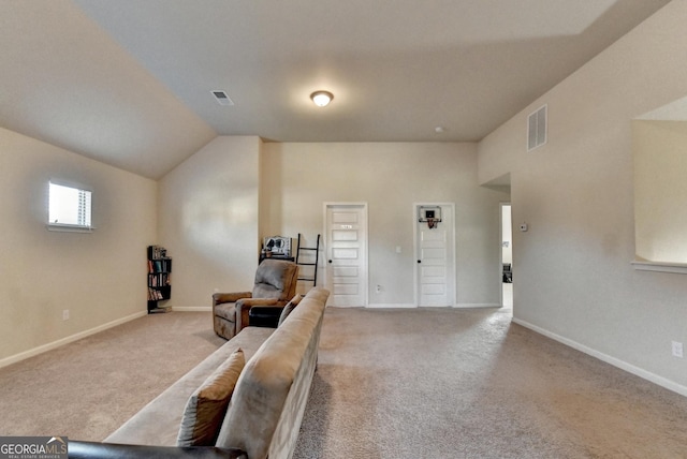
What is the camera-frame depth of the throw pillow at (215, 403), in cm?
106.2
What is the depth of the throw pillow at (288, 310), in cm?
260.4
